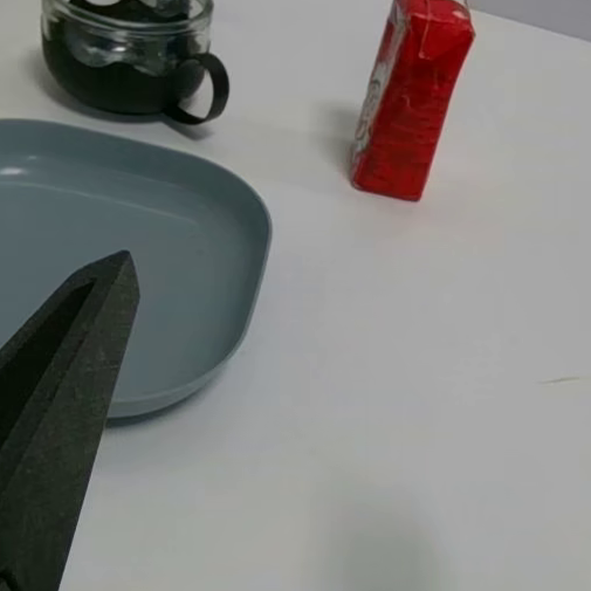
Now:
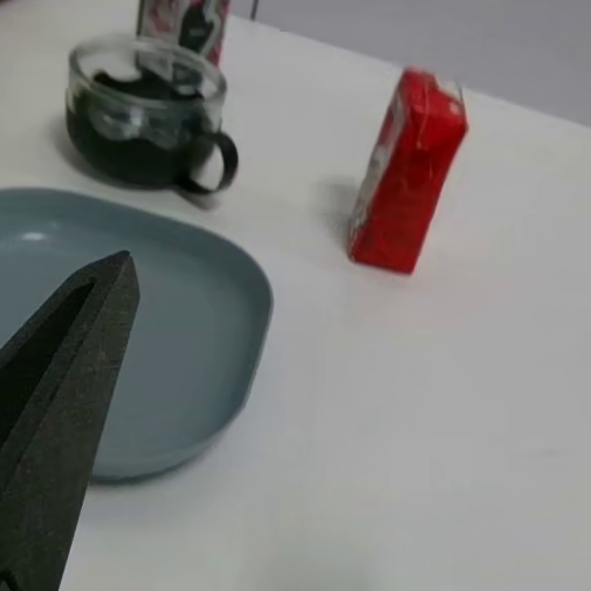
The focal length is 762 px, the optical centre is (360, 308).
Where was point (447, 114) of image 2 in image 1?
[451, 20]
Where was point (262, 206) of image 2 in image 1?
[257, 133]
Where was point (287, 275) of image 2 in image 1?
[286, 202]
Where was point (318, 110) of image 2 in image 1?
[314, 35]
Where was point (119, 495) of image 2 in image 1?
[120, 436]
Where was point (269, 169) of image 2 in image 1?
[264, 95]
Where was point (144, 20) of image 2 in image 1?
out of view
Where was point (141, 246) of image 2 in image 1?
[128, 178]
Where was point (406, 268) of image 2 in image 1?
[413, 194]
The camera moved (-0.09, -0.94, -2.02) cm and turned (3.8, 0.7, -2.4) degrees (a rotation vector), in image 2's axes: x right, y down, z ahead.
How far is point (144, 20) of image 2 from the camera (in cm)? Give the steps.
Same point in image 1: out of view, so can't triangulate
Depth ≈ 46.3 cm
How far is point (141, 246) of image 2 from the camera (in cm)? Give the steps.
Same point in image 1: (128, 178)
Lens distortion: small
Without the rotation = (128, 178) rotated by (-3.8, -0.7, 2.4) degrees = (125, 219)
Shift in y = 219 - 246 = -27 px
Pixels from centre = 219 - 308 = -89 px
Depth = (focal length × move down - pixels from centre × move ahead) / shift = (762 × (-0.94) - (-89) × (-2.02)) / (-27) = (-716.28 - 179.78) / (-27) = -896.06 / (-27) = 33.2 cm
